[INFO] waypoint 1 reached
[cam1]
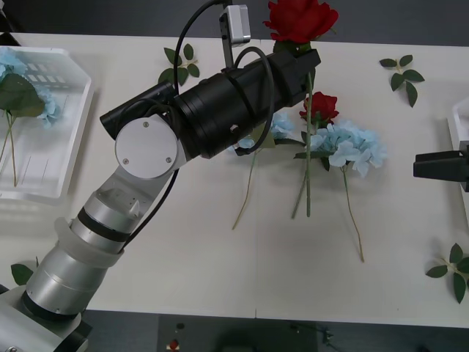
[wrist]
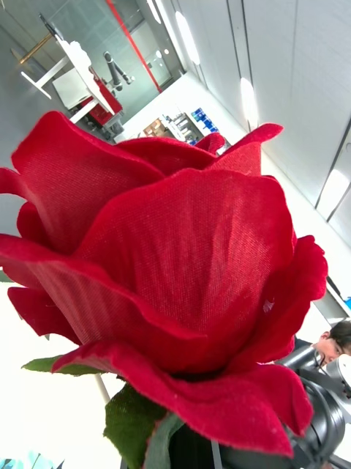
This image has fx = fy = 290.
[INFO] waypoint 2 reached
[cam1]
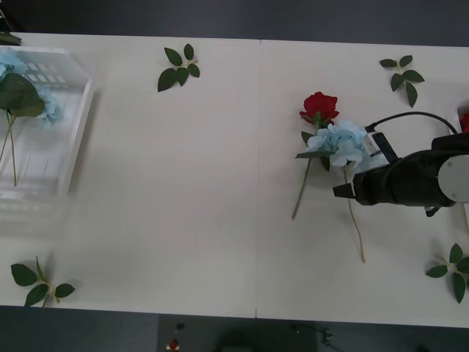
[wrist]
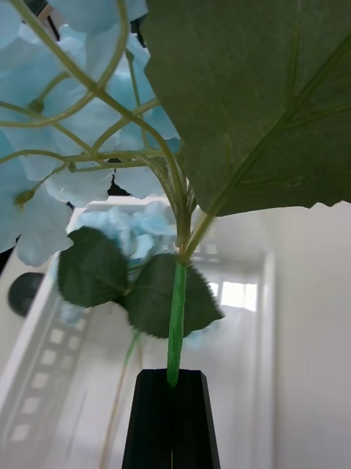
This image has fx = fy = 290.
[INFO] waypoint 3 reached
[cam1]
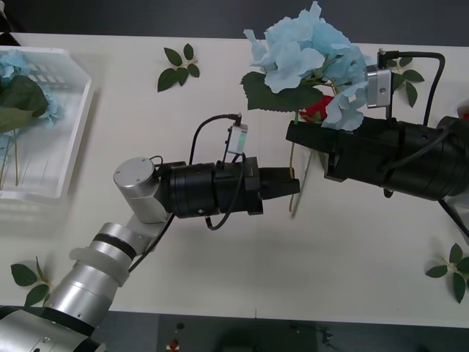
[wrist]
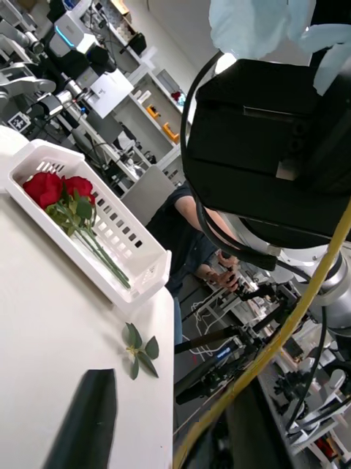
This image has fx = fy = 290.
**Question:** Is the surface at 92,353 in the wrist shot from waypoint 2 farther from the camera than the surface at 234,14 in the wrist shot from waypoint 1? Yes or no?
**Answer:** no

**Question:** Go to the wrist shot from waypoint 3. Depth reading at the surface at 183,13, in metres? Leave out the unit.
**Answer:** 4.22

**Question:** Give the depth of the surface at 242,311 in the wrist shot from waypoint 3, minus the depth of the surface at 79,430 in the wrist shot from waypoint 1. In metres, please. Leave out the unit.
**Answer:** 3.55

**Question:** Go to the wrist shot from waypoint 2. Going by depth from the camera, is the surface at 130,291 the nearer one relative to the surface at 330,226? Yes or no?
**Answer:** yes

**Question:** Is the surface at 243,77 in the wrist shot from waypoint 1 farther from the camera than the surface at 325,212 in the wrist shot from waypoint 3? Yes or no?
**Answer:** yes

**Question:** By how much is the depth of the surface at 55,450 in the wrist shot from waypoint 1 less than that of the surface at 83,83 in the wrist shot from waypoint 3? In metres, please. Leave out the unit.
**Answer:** 1.46

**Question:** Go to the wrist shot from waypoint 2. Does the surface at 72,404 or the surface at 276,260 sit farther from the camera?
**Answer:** surface at 276,260

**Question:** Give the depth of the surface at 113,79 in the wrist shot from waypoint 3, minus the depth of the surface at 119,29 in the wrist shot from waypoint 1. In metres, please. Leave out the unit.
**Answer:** -2.67

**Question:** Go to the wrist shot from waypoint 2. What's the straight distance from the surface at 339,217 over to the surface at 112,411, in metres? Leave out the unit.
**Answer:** 0.43

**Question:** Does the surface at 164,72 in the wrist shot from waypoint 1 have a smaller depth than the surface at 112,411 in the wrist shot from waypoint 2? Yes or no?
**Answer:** no

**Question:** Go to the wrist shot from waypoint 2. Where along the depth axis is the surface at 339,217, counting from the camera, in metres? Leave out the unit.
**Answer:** 0.45

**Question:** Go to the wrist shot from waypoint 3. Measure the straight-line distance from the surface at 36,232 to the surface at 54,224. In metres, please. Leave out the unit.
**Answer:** 0.04

